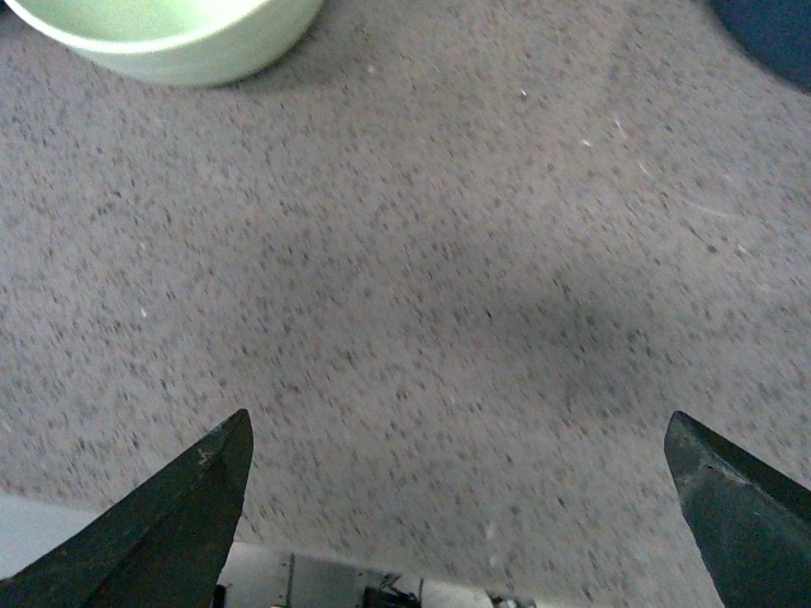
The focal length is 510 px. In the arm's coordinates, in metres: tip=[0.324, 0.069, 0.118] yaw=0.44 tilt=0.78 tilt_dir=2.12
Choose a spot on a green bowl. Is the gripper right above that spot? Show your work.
Green bowl: at (193, 43)
Going straight down, the gripper lands at: (450, 430)
Offset right in the picture: about -0.084 m
Offset up in the picture: about 0.124 m
Picture right, in the arm's axes = (cos(yaw), sin(yaw)) = (cos(0.44), sin(0.44)) = (0.905, 0.426)
Picture up, in the arm's axes = (-sin(yaw), cos(yaw)) = (-0.426, 0.905)
Move = offset right * picture right + offset up * picture up = -0.084 * (0.905, 0.426) + 0.124 * (-0.426, 0.905) = (-0.129, 0.076) m
New position = tip + move = (0.324, 0.069) + (-0.129, 0.076) = (0.195, 0.145) m
Length of the move = sqrt((-0.129)^2 + 0.076^2) = 0.150 m
Lined up (within 0.02 m)? 0.150 >= 0.02, so no
